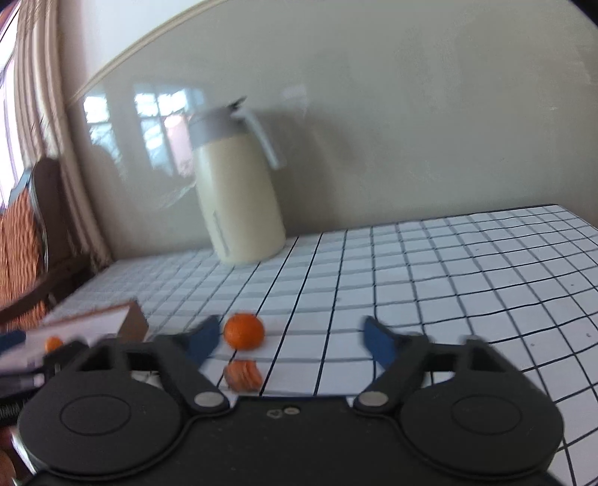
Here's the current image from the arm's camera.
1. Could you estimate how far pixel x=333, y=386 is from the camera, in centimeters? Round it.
Maybe 21 centimeters.
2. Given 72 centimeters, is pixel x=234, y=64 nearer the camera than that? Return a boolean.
true
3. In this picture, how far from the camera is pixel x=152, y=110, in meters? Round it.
Around 0.53 meters.
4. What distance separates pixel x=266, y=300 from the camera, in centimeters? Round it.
It's about 36 centimeters away.
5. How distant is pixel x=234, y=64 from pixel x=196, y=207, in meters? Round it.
About 0.33 meters apart.
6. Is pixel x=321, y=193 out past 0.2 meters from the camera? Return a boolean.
true
